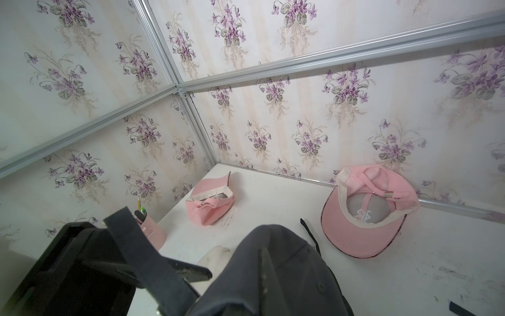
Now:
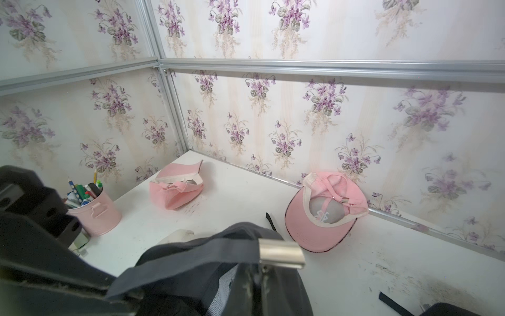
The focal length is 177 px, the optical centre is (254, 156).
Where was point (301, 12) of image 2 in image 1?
[306, 3]
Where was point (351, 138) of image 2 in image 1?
[385, 124]
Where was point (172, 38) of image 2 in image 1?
[186, 62]
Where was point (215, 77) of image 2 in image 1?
[230, 89]
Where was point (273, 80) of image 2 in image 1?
[287, 80]
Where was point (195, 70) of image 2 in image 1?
[210, 88]
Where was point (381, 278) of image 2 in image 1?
[449, 284]
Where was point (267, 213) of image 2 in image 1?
[301, 219]
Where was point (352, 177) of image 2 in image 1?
[393, 167]
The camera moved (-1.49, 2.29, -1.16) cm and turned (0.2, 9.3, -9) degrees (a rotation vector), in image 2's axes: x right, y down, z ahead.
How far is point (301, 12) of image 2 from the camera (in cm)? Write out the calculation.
Match in image 1: (306, 3)
Lens distortion: small, but non-square pixels can throw off triangulation
Depth by eye ≈ 44.7 cm
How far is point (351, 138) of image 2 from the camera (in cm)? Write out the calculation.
Match in image 1: (385, 124)
Lens distortion: small
Without the rotation = (385, 124) rotated by (-0.2, -9.3, 9) degrees = (348, 144)
Shift in y = 144 - 138 = 6 px, too small to triangulate
Depth by eye ≈ 53.2 cm
